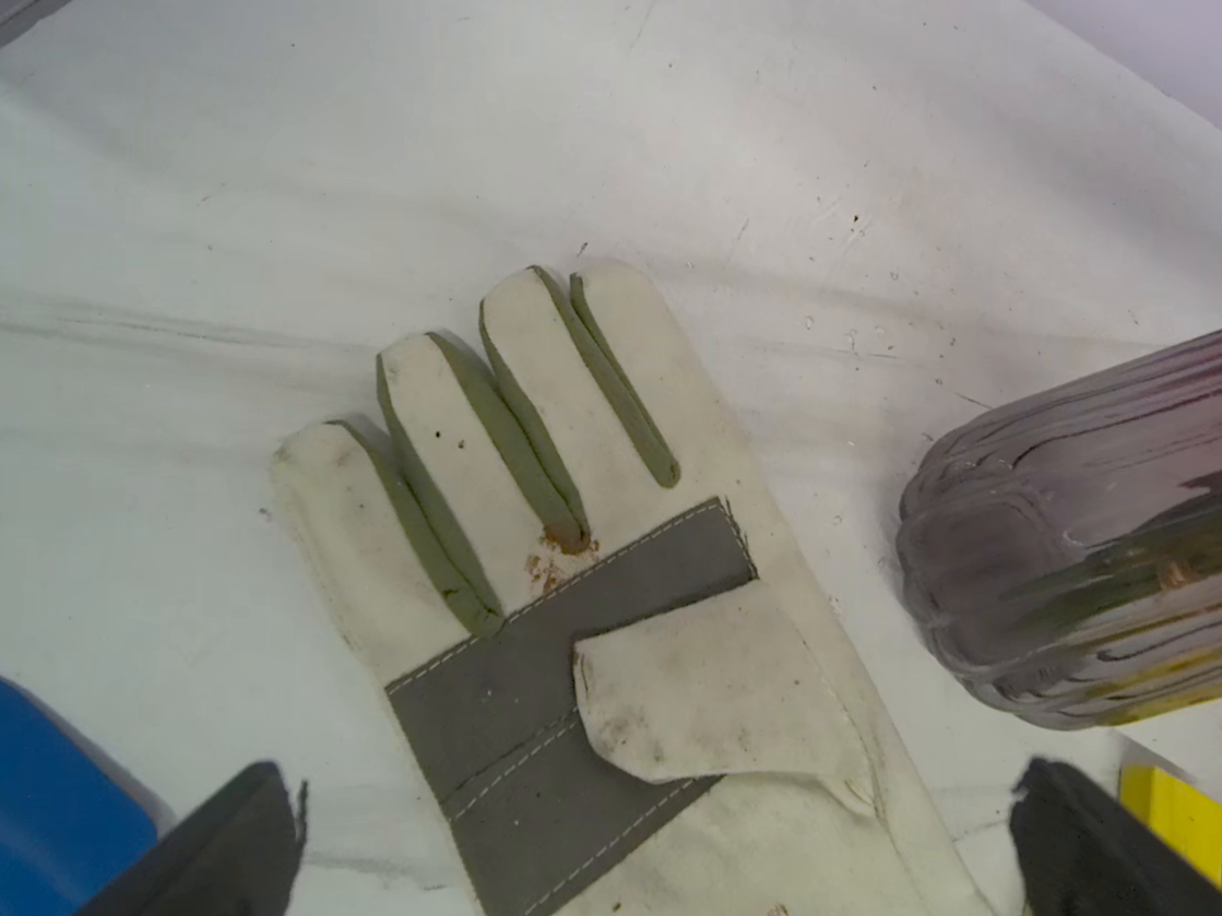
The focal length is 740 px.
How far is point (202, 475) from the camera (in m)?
0.224
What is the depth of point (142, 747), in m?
0.195
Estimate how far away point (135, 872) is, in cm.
7.4
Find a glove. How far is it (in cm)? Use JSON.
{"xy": [724, 891], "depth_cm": 21.8}
